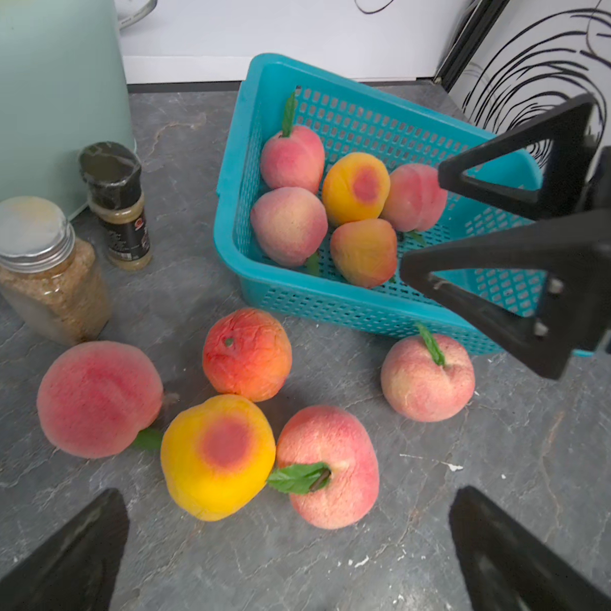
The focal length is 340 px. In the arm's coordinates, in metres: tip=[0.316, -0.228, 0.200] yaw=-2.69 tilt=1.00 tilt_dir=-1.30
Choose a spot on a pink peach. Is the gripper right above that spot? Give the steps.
Pink peach: pixel (323, 436)
Where the gripper would land: (224, 508)
Offset right in the picture ≈ 0.063 m
Offset up in the picture ≈ 0.041 m
Picture right, in the arm's axes = (cos(yaw), sin(yaw)) = (cos(-2.69), sin(-2.69)) = (-0.900, -0.436)
Picture up, in the arm's axes = (-sin(yaw), cos(yaw)) = (0.436, -0.900)
Move = offset right · picture right + offset up · picture up = 0.063 · (-0.900, -0.436) + 0.041 · (0.436, -0.900) = (-0.039, -0.064) m
Goal = tip + move = (0.316, -0.228) + (-0.039, -0.064) = (0.277, -0.292) m
Length of the move = √((-0.039)² + (-0.064)²) = 0.075 m
Lined up (within 0.02 m)? 0.075 ≥ 0.02, so no
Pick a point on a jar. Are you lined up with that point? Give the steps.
Jar: pixel (44, 270)
Where the gripper would land: (224, 508)
Offset right in the picture ≈ -0.122 m
Offset up in the picture ≈ 0.115 m
Picture right, in the arm's axes = (cos(yaw), sin(yaw)) = (cos(-2.69), sin(-2.69)) = (-0.900, -0.436)
Picture up, in the arm's axes = (-sin(yaw), cos(yaw)) = (0.436, -0.900)
Move = offset right · picture right + offset up · picture up = -0.122 · (-0.900, -0.436) + 0.115 · (0.436, -0.900) = (0.160, -0.050) m
Goal = tip + move = (0.316, -0.228) + (0.160, -0.050) = (0.476, -0.278) m
Length of the move = √(0.160² + (-0.050)²) = 0.168 m
Lined up (within 0.02 m)? 0.168 ≥ 0.02, so no
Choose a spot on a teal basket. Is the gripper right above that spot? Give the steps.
Teal basket: pixel (363, 119)
Where the gripper would land: (224, 508)
Offset right in the picture ≈ 0.123 m
Offset up in the picture ≈ 0.370 m
Picture right, in the arm's axes = (cos(yaw), sin(yaw)) = (cos(-2.69), sin(-2.69)) = (-0.900, -0.436)
Picture up, in the arm's axes = (-sin(yaw), cos(yaw)) = (0.436, -0.900)
Move = offset right · picture right + offset up · picture up = 0.123 · (-0.900, -0.436) + 0.370 · (0.436, -0.900) = (0.051, -0.387) m
Goal = tip + move = (0.316, -0.228) + (0.051, -0.387) = (0.367, -0.615) m
Length of the move = √(0.051² + (-0.387)²) = 0.390 m
Lined up (within 0.02 m)? 0.390 ≥ 0.02, so no
